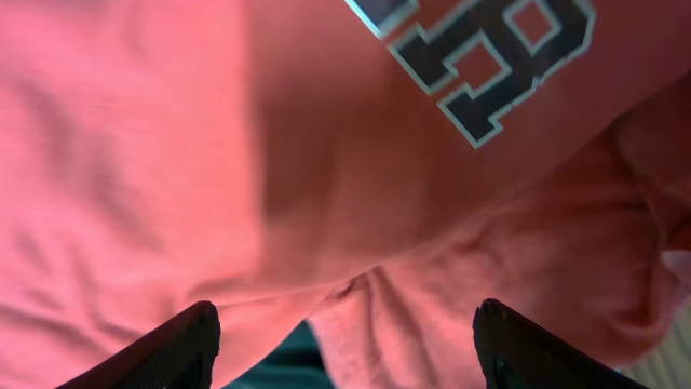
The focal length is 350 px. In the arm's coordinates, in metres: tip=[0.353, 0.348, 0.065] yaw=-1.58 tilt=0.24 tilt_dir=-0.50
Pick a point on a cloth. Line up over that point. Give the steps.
Cloth: pixel (243, 172)
Where the gripper would land: (337, 276)
Error right in the image ≈ -0.030 m
Error up in the image ≈ 0.035 m
Image right, in the arm's axes = (cos(yaw), sin(yaw)) = (cos(-1.58), sin(-1.58)) = (-0.009, -1.000)
Image up, in the arm's axes = (-sin(yaw), cos(yaw)) = (1.000, -0.009)
Move = error right * image right + error up * image up = -0.030 * (-0.009, -1.000) + 0.035 * (1.000, -0.009) = (0.035, 0.030) m
Target = tip + move = (0.353, 0.348) + (0.035, 0.030) = (0.388, 0.378) m
Length of the move = sqrt(0.035^2 + 0.030^2) = 0.046 m
Lined up before moving (within 0.02 m)? 0.046 >= 0.02, so no
